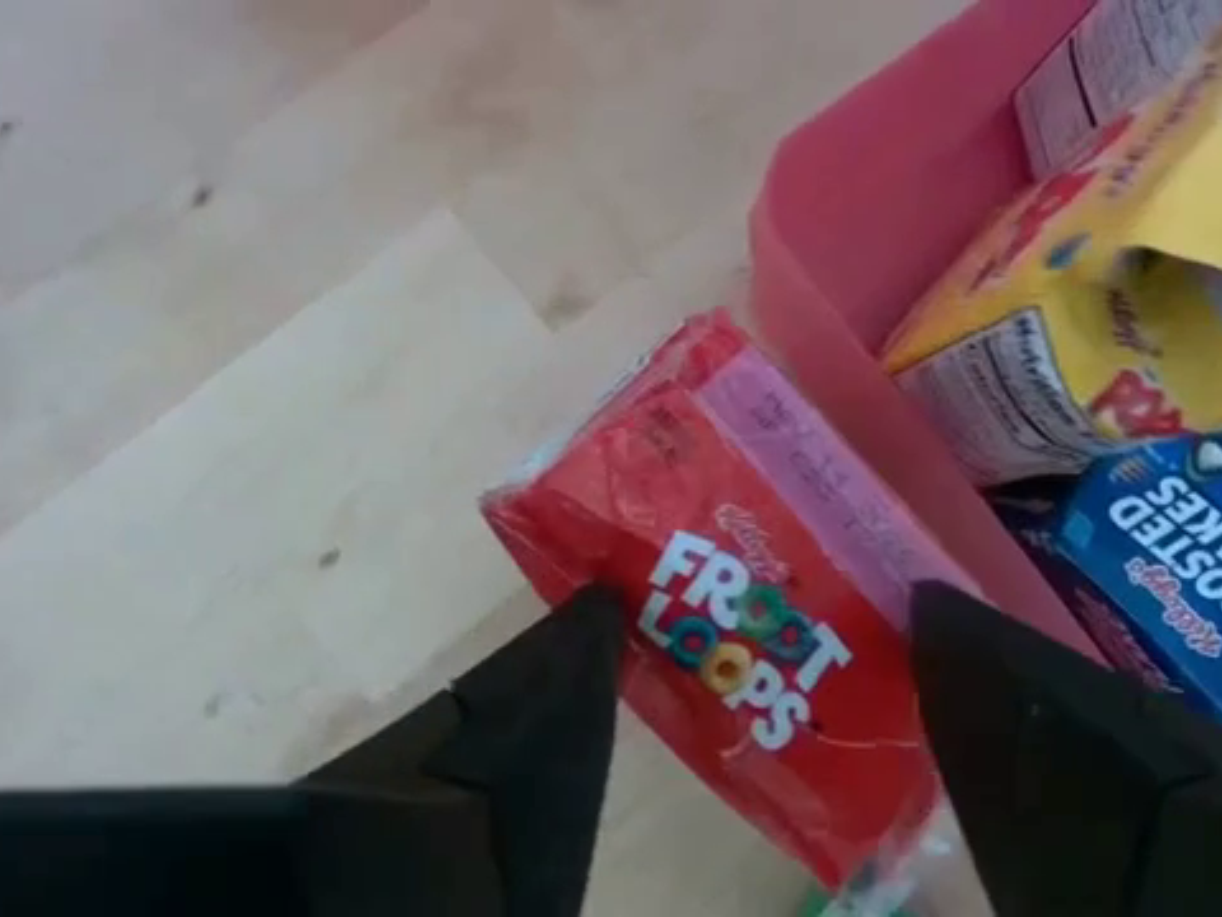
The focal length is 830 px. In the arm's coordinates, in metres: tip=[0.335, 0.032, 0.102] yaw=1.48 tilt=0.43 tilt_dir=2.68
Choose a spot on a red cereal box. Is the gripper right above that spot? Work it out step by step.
Red cereal box: pixel (706, 500)
Where the gripper would land: (757, 611)
Offset right in the image: about -0.008 m
Offset up in the image: about 0.014 m
Image right, in the arm's axes = (cos(yaw), sin(yaw)) = (cos(1.48), sin(1.48)) = (0.091, 0.996)
Image up, in the arm's axes = (-sin(yaw), cos(yaw)) = (-0.996, 0.091)
Move = offset right * image right + offset up * image up = -0.008 * (0.091, 0.996) + 0.014 * (-0.996, 0.091) = (-0.015, -0.007) m
New position = tip + move = (0.335, 0.032) + (-0.015, -0.007) = (0.320, 0.025) m
Distance to move = sqrt((-0.015)^2 + (-0.007)^2) = 0.017 m
Lined up (within 0.02 m)? 0.017 < 0.02, so yes
